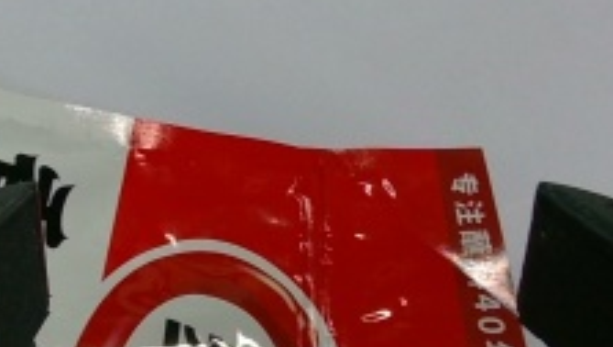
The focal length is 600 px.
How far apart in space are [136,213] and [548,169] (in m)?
0.14

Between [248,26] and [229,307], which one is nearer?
[229,307]

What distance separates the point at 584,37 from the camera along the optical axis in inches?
10.36

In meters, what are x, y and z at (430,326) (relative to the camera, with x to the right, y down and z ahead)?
(0.030, 0.037, 0.150)

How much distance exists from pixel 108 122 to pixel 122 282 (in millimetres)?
48

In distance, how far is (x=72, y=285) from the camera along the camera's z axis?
13.2cm

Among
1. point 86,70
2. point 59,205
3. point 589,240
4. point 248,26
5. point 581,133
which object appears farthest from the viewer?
point 581,133

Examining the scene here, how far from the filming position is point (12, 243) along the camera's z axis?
0.08 m

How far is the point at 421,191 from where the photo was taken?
173 millimetres

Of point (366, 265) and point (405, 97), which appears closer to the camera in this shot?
point (366, 265)

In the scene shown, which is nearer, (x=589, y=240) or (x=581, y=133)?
(x=589, y=240)

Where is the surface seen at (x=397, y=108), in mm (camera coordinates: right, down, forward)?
(29, -21, 203)

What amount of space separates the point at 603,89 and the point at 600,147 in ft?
0.11

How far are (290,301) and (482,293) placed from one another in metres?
0.05

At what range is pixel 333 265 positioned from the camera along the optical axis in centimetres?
15.6

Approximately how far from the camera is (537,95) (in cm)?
23.1

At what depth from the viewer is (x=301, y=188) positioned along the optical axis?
0.553 feet

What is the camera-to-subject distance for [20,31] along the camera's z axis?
0.560ft

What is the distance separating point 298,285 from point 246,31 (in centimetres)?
9.3

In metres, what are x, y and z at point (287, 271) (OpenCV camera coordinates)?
(-0.005, 0.025, 0.153)

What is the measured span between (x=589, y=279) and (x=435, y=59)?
147 mm

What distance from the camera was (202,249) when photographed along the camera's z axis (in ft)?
0.49

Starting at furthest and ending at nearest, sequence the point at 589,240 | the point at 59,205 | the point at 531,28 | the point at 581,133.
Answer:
1. the point at 531,28
2. the point at 581,133
3. the point at 59,205
4. the point at 589,240
